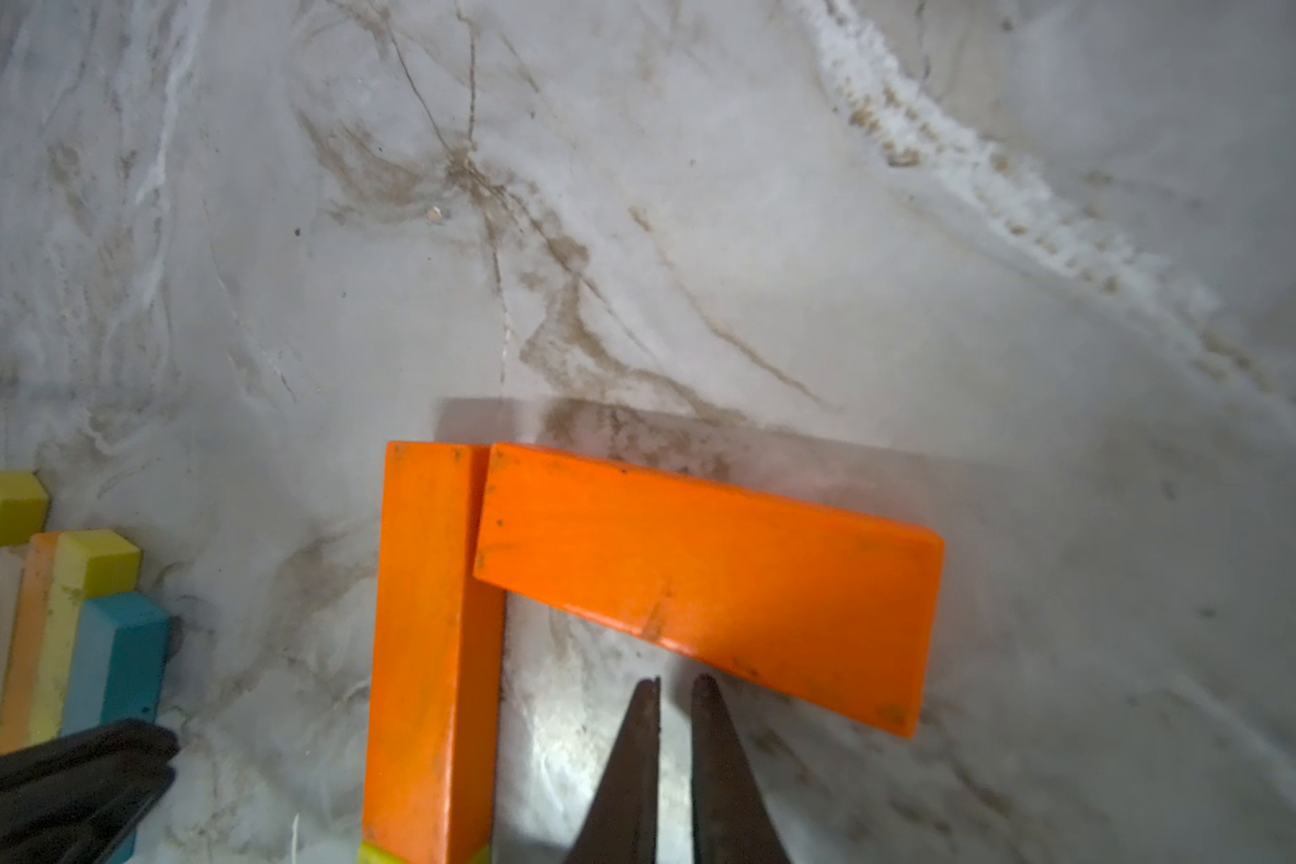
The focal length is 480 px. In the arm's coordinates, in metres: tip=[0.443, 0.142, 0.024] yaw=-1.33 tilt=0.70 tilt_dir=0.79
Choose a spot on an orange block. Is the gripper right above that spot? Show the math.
Orange block: at (770, 586)
Going straight down, the gripper lands at: (680, 705)
Error right in the image ≈ 0.020 m
Error up in the image ≈ 0.024 m
Image right, in the arm's axes = (cos(yaw), sin(yaw)) = (cos(-1.33), sin(-1.33)) = (0.238, -0.971)
Image up, in the arm's axes = (-sin(yaw), cos(yaw)) = (0.971, 0.238)
Move = error right × image right + error up × image up = 0.020 × (0.238, -0.971) + 0.024 × (0.971, 0.238) = (0.028, -0.014) m
Goal = tip + move = (0.443, 0.142) + (0.028, -0.014) = (0.471, 0.128) m
Length of the move = √(0.028² + (-0.014)²) = 0.031 m
Lined up (within 0.02 m)? 0.031 ≥ 0.02, so no
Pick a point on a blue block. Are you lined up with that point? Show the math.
Blue block: at (122, 625)
Going straight down, the gripper lands at: (680, 705)
Error right in the image ≈ -0.210 m
Error up in the image ≈ -0.007 m (measured parallel to the ground, though from here the point appears above the landing spot)
Image right, in the arm's axes = (cos(yaw), sin(yaw)) = (cos(-1.33), sin(-1.33)) = (0.238, -0.971)
Image up, in the arm's axes = (-sin(yaw), cos(yaw)) = (0.971, 0.238)
Move = error right × image right + error up × image up = -0.210 × (0.238, -0.971) + (-0.007) × (0.971, 0.238) = (-0.057, 0.202) m
Goal = tip + move = (0.443, 0.142) + (-0.057, 0.202) = (0.386, 0.344) m
Length of the move = √((-0.057)² + 0.202²) = 0.210 m
Lined up (within 0.02 m)? 0.210 ≥ 0.02, so no
